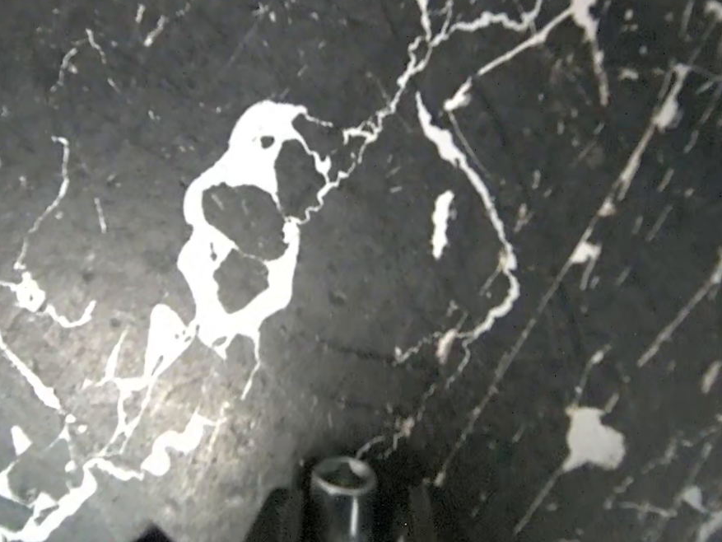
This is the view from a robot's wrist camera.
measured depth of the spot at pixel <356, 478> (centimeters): 10.2
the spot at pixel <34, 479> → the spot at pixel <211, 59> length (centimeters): 8.0
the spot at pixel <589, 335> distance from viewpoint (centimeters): 9.9
